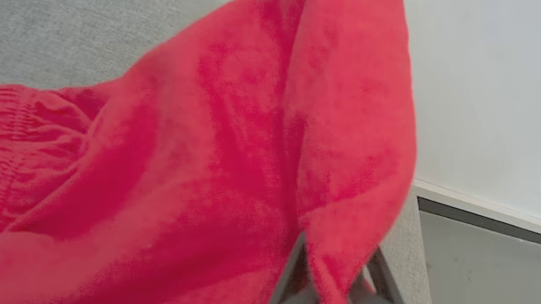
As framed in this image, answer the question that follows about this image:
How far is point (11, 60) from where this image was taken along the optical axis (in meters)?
0.223

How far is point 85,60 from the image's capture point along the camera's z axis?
0.240 metres

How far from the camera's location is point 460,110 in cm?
53.8

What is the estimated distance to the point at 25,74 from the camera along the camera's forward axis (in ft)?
0.726

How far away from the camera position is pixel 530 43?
46.3 cm

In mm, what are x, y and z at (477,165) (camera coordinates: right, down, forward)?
(303, 16, 608)

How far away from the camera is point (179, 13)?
30.4 cm

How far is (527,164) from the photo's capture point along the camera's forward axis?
596mm

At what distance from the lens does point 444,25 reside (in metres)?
0.460

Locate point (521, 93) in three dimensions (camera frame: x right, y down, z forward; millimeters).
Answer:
(306, -76, 508)

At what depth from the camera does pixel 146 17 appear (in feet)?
0.937

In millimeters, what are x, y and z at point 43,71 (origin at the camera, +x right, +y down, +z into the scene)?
(-102, -35, 226)
